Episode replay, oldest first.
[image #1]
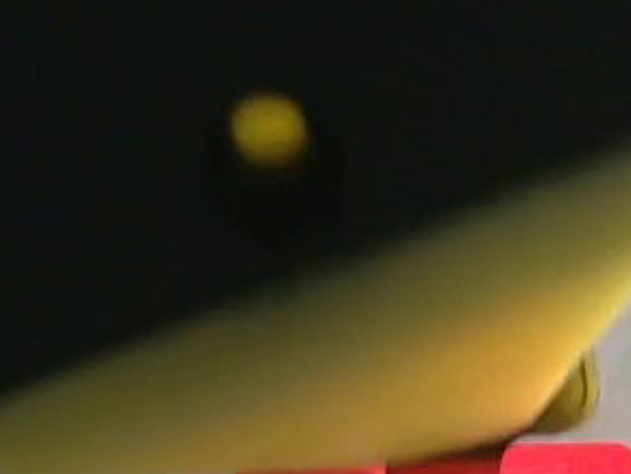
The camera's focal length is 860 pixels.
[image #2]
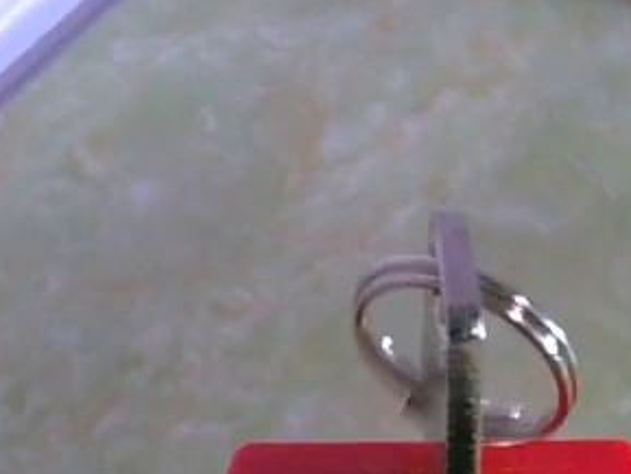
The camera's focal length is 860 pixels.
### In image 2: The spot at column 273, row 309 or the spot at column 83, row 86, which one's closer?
The spot at column 273, row 309

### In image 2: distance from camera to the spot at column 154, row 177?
432 mm

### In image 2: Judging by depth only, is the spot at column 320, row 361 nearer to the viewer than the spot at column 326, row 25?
Yep

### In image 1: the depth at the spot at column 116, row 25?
28 mm

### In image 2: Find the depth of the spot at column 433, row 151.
396 mm

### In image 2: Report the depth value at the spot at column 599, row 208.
353 mm

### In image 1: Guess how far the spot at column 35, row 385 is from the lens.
34 mm

